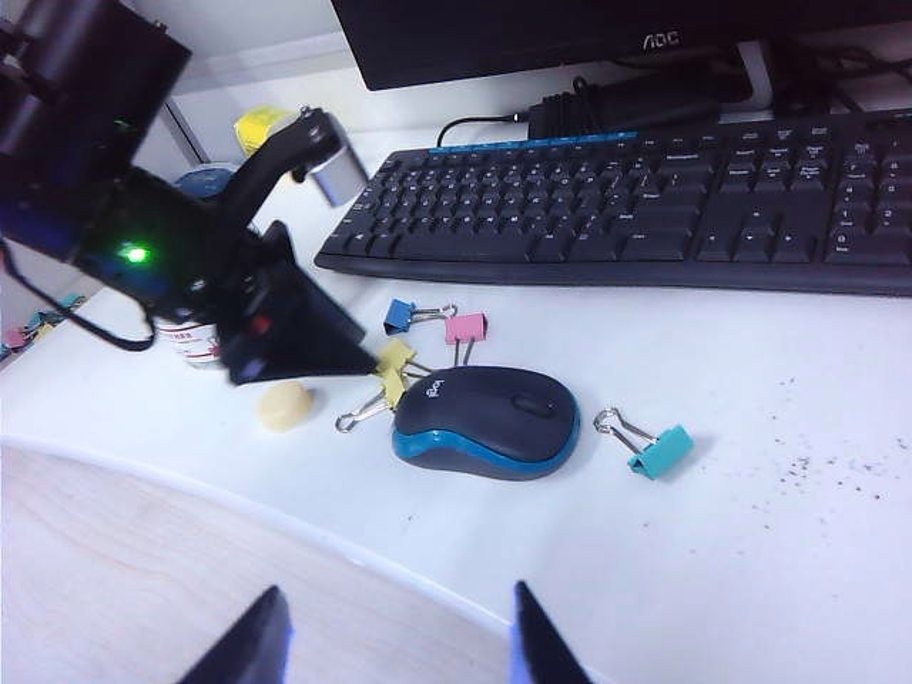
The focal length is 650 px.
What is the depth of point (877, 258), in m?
0.32
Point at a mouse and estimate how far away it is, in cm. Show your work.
Location: (488, 421)
Edges: (393, 412), (579, 431)
Span in pixels = sqrt((579 - 393)^2 + (431 - 412)^2) = 187 px
Physical span ≈ 9.5 cm
Depth = focal length * physical span / span in pixels = 650 * 9.5 / 187 = 33.0 cm
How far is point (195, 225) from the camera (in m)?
0.31
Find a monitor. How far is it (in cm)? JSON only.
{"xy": [570, 36], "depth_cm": 45.3}
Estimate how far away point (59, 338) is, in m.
0.60
